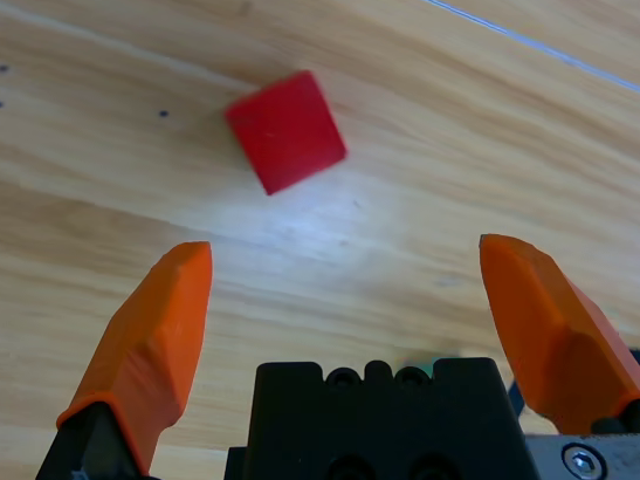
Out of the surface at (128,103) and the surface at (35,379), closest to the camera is the surface at (128,103).
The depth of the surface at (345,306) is 27.2 centimeters.
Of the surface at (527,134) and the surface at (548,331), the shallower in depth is the surface at (548,331).
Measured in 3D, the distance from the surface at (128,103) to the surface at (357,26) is 11.5 centimeters.
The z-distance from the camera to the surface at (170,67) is 21.1 centimeters.
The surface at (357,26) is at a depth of 22.0 centimeters.
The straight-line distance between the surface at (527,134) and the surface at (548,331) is 18.6 centimeters.
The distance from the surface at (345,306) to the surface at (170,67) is 15.8 centimeters.
